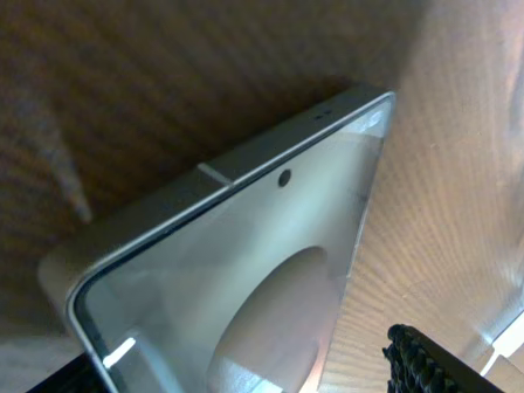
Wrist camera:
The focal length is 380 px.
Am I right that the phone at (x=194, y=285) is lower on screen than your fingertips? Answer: No
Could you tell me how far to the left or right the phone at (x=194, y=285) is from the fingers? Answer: Left 1.4 cm
